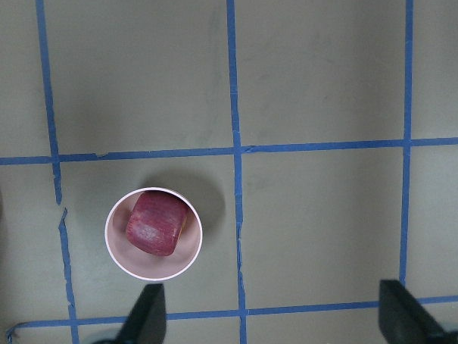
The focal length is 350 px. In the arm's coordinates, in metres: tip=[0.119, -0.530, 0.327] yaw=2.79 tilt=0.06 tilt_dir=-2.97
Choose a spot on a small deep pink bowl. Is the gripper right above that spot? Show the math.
Small deep pink bowl: pixel (145, 266)
Going straight down, the gripper lands at: (243, 188)
Error right in the image ≈ -0.130 m
Error up in the image ≈ -0.093 m
Image right, in the arm's axes = (cos(yaw), sin(yaw)) = (cos(2.79), sin(2.79)) = (-0.939, 0.344)
Image up, in the arm's axes = (-sin(yaw), cos(yaw)) = (-0.344, -0.939)
Move = error right × image right + error up × image up = -0.130 × (-0.939, 0.344) + (-0.093) × (-0.344, -0.939) = (0.154, 0.043) m
Goal = tip + move = (0.119, -0.530) + (0.154, 0.043) = (0.273, -0.487) m
Length of the move = √(0.154² + 0.043²) = 0.160 m
Lined up (within 0.02 m)? 0.160 ≥ 0.02, so no
